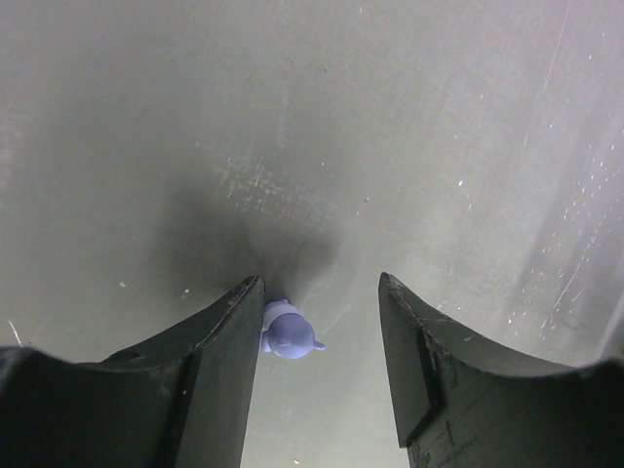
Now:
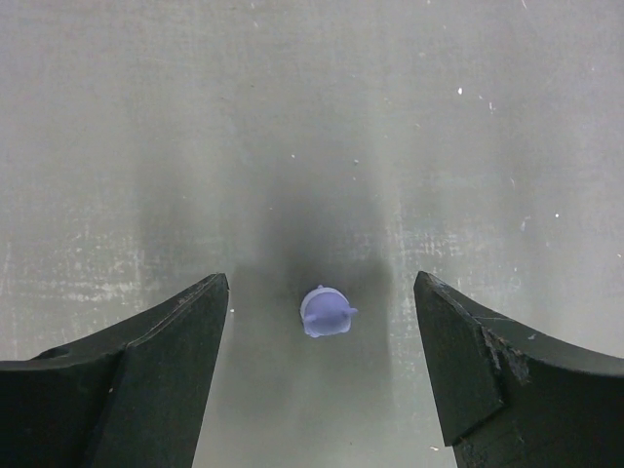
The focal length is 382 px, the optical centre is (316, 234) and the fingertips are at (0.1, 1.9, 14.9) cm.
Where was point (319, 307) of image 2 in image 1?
[293, 332]
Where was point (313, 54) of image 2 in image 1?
[388, 77]
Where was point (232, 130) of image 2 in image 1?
[284, 102]
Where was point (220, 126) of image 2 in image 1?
[275, 90]
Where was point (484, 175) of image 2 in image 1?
[437, 259]
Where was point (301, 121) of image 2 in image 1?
[346, 134]
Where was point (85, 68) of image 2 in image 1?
out of view
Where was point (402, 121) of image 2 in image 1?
[414, 183]
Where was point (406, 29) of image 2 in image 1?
[457, 108]
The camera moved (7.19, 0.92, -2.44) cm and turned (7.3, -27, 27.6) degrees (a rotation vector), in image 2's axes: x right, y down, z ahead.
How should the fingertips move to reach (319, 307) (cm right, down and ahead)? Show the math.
Same point in image 1: (293, 332)
Lens distortion: small
Corrected for the turn = (293, 332) rotated by (-7.3, 27, -27.6) degrees = (551, 352)
Parallax in x = 551 - 319 = 232 px
Pixels from centre = 551 - 316 = 235 px
Depth = (focal length · move right - pixels from centre · move ahead) / parallax = (382 · 7.19 - 235 · (-2.44)) / 232 = (2746.58 - (-573.4)) / 232 = 3319.98 / 232 = 14.3 cm
Right of the camera = (x - centre x) · depth / focal length = (319 - 316) · 14.3 / 382 = 0.1 cm
Down from the camera = (y - centre y) · depth / focal length = (307 - 234) · 14.3 / 382 = 2.7 cm
From the fingertips = (right, down, depth) - fingertips = (0.1, 2.7, 14.3) - (0.1, 1.9, 14.9) = (0.0, 0.8, -0.6) cm
If I closed now, would that point be between the fingertips? yes
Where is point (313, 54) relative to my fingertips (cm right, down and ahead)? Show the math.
Same point in image 1: (388, 77)
Lens distortion: small
Corrected for the turn = (388, 77) rotated by (-7.3, 27, -27.6) degrees = (503, 47)
Parallax in x = 503 - 313 = 190 px
Pixels from centre = 503 - 316 = 187 px
Depth = (focal length · move right - pixels from centre · move ahead) / parallax = (382 · 7.19 - 187 · (-2.44)) / 190 = (2746.58 - (-456.28)) / 190 = 3202.86 / 190 = 16.9 cm
Right of the camera = (x - centre x) · depth / focal length = (313 - 316) · 16.9 / 382 = -0.1 cm
Down from the camera = (y - centre y) · depth / focal length = (54 - 234) · 16.9 / 382 = -8.0 cm
From the fingertips = (right, down, depth) - fingertips = (-0.1, -8.0, 16.9) - (0.1, 1.9, 14.9) = (-0.2, -9.9, 2.0) cm
If I closed now, would that point be between the fingertips? no
